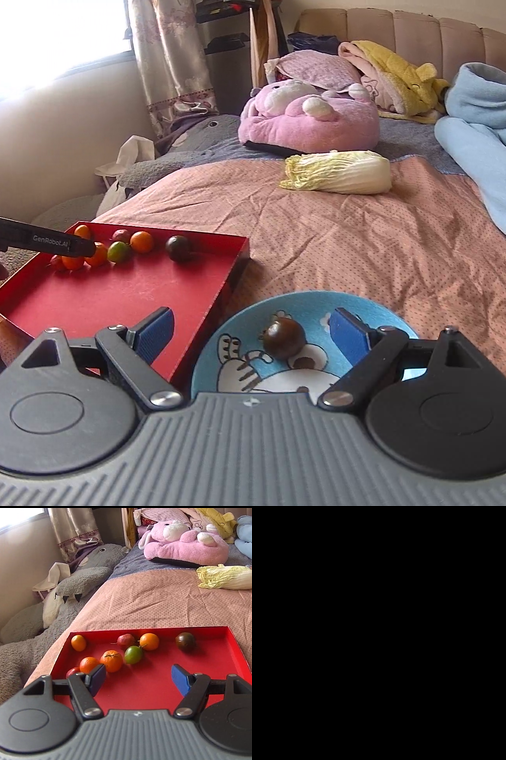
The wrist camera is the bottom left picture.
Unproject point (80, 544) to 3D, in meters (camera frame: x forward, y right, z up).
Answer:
(1.218, -0.430, 0.807)

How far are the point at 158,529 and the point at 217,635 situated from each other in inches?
21.08

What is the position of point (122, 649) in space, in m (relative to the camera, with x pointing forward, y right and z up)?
(0.293, -0.006, -0.029)

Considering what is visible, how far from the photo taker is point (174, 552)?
0.514 m

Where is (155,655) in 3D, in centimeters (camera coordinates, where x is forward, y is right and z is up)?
(28.5, 5.5, -4.0)

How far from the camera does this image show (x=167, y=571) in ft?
1.702

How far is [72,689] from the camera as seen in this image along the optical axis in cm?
8.2

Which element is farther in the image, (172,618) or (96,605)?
(96,605)

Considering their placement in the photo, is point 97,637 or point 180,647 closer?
point 180,647

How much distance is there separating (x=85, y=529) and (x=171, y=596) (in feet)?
4.076

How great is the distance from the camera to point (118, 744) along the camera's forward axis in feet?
0.147

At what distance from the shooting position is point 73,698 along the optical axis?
0.077m

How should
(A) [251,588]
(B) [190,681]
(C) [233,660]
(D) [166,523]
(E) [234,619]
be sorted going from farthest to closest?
(D) [166,523], (A) [251,588], (E) [234,619], (C) [233,660], (B) [190,681]

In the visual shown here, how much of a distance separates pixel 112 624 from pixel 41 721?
320mm

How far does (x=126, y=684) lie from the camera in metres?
0.250

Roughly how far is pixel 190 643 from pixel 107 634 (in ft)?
0.532

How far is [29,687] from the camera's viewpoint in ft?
0.258

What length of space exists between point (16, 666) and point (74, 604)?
43.4 cm

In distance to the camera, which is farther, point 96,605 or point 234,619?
point 96,605

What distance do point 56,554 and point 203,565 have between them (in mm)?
1313

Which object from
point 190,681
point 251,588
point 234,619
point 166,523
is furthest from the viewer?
point 166,523

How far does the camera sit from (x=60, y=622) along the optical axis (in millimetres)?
772

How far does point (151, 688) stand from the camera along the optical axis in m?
0.238
